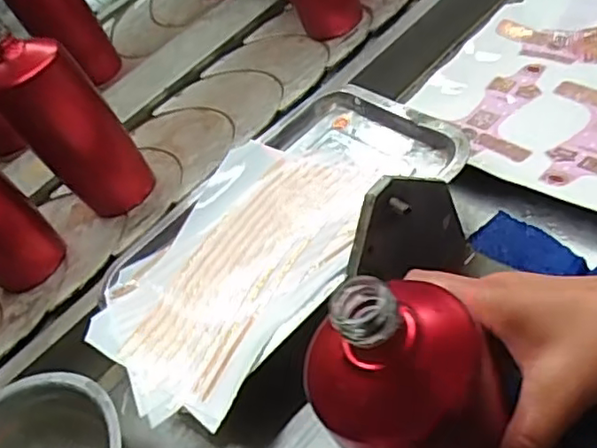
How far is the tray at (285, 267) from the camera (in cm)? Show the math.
Endpoints: (422, 112), (138, 414)
Actual size ≈ 34.8 cm
Size in the image = √((422 - 138)² + (414 - 112)²) = 415 px
Focal length ≈ 630 px
Distance from the camera = focal length × actual size / size in the image = 630 × 34.8 / 415 = 52.8 cm
